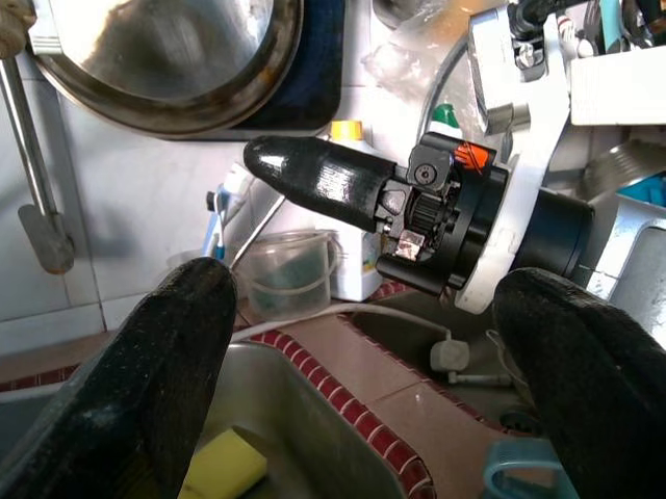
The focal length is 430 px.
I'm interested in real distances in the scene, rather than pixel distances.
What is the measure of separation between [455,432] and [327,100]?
1.275 ft

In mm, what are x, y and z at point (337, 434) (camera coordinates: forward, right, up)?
(356, 3, -160)

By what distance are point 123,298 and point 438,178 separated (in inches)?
17.70

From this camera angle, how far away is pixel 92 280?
46.2cm

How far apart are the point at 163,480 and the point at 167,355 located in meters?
0.021

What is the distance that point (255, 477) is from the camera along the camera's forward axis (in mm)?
442

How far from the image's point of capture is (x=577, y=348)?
2.82 inches

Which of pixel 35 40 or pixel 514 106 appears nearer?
pixel 514 106

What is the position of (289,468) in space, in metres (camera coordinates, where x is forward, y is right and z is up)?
(0.445, -0.048, -0.237)

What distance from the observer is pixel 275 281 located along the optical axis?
46.0cm

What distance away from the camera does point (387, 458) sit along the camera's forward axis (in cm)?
30.0

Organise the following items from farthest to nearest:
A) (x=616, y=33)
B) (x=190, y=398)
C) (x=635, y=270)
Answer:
(x=616, y=33) > (x=635, y=270) > (x=190, y=398)

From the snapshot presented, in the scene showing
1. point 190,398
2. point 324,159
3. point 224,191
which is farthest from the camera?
point 224,191

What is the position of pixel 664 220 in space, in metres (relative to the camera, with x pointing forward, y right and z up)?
(0.134, 0.107, 0.008)

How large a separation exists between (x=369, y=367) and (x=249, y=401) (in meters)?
0.166

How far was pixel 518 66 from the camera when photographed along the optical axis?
13.5cm

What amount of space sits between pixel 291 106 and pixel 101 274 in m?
0.288

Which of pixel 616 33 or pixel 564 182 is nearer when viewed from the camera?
pixel 616 33

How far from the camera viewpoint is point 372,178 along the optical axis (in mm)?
159

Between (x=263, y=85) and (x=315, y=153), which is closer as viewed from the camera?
(x=315, y=153)

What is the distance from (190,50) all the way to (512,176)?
0.356 m

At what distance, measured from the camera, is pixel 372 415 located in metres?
0.337

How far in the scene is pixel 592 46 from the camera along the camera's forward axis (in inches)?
23.25
